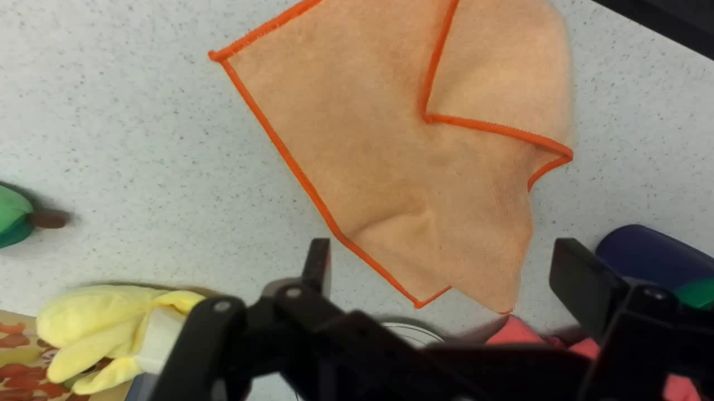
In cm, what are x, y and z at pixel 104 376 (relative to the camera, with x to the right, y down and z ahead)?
(-17.7, 12.1, 28.4)

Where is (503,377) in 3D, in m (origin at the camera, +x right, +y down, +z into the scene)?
(0.031, 0.037, 0.086)

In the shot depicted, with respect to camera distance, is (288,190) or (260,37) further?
(288,190)

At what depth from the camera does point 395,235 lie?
305 millimetres

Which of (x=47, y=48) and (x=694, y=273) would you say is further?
(x=694, y=273)

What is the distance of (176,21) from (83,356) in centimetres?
22.9

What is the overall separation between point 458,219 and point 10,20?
0.297 metres

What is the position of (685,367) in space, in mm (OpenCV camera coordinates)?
(92, 47, 115)

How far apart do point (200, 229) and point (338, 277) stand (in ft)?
0.381

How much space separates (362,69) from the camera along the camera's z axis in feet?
0.841

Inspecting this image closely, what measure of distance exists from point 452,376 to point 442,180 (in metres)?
0.224

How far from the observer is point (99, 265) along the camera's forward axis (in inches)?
12.49

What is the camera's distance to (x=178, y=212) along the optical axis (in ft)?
0.984

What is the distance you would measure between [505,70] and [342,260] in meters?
0.185

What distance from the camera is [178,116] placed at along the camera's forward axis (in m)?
0.266

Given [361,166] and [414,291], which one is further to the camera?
[414,291]

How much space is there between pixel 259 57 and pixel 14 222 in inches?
7.62

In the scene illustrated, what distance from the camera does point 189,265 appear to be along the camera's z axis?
32.4 cm

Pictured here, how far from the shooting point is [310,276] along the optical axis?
0.127m

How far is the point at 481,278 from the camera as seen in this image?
0.992ft

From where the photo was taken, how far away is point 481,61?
25.6 centimetres
